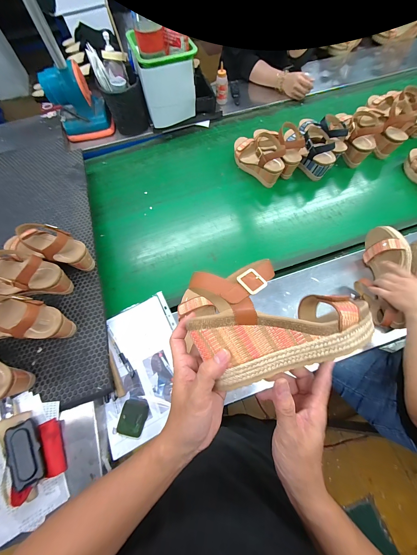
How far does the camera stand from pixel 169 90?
793 millimetres

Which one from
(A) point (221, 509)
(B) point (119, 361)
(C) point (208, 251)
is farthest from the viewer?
(C) point (208, 251)

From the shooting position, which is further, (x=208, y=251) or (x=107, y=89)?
(x=107, y=89)

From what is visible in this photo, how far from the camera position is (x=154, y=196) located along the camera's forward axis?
806 mm

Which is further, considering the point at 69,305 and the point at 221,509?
the point at 69,305

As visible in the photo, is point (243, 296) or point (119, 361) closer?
point (243, 296)

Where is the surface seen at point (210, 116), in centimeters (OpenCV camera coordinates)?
(0.8, -68.0, 93.0)

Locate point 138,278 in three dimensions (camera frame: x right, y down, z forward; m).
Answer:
(-0.216, 0.004, 0.685)

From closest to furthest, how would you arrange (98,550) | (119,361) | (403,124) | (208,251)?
(98,550), (119,361), (208,251), (403,124)

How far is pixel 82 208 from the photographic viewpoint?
0.69 metres

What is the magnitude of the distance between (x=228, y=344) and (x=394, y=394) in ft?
1.95

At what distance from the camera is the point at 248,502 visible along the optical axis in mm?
254

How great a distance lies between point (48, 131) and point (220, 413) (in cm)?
116.8

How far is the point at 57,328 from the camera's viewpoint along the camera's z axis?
0.45m

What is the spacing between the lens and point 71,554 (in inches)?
7.94

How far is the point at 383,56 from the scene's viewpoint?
1.24 meters

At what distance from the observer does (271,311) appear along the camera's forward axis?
581mm

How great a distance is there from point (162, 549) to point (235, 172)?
2.952ft

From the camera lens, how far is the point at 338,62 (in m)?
1.21

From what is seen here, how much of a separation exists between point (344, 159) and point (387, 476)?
1379 mm

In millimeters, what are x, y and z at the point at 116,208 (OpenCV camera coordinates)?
(-328, -245, 787)

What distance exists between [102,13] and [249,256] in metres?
1.62

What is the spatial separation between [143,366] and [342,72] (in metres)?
1.82
